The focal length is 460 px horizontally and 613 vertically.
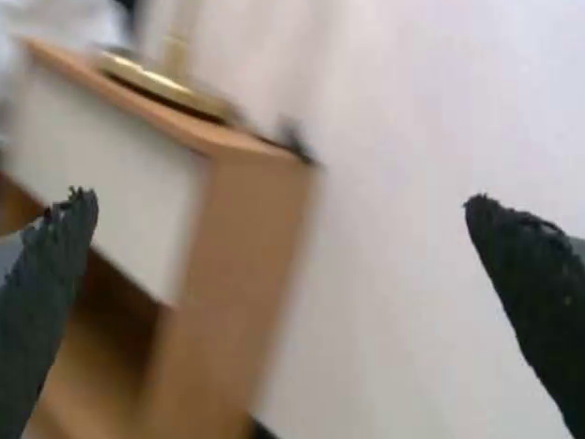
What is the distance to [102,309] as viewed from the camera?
90.9cm

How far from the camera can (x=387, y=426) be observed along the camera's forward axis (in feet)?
2.429

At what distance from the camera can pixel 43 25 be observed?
1.671ft

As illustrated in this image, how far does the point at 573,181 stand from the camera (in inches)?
25.35

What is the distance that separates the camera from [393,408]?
736 millimetres

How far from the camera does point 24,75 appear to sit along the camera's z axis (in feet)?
1.775

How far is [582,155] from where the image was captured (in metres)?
0.640

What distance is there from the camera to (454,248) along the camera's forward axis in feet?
2.304

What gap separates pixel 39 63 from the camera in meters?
0.536
